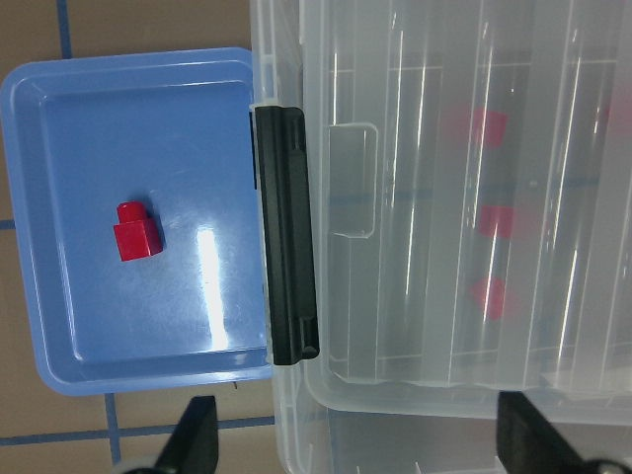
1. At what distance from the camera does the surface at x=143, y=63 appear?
43.2 cm
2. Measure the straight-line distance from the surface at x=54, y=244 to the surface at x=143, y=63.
20.4 cm
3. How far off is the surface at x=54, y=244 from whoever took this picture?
46.7 cm
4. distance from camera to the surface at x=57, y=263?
46.9 cm
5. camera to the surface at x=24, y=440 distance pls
49.4 cm
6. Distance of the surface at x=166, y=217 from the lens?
47.2 cm
